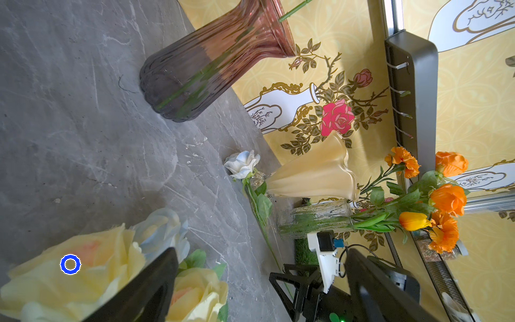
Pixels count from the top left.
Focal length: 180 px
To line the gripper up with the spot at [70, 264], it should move 114 mm to the left and 16 mm down.
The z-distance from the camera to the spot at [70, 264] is 109 mm.
